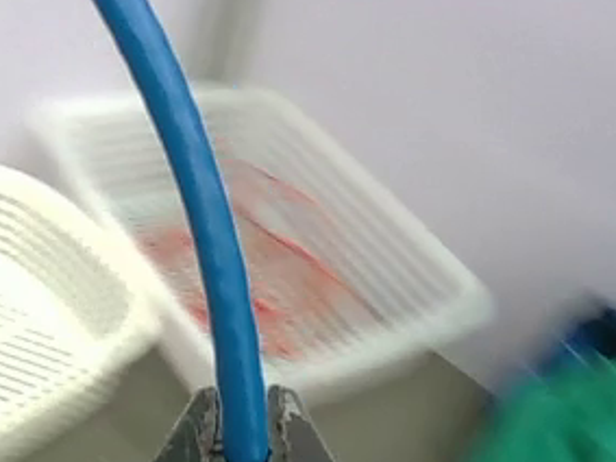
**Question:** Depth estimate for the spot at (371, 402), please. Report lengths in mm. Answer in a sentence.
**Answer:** The distance between the lens and the spot at (371, 402) is 716 millimeters.

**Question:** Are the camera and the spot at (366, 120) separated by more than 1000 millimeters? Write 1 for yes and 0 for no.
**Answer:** 0

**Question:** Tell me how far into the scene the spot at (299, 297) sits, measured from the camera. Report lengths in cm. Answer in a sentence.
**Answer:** Seen from the camera, the spot at (299, 297) lies at a depth of 78.2 centimeters.

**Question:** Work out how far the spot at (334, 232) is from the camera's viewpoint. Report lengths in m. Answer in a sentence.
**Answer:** From where the picture was taken, the spot at (334, 232) is about 0.808 meters away.

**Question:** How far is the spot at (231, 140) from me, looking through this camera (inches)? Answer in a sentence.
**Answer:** In camera coordinates, the spot at (231, 140) has a depth of 34.4 inches.

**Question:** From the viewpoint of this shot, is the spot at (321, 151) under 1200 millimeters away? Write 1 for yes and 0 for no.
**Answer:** 1

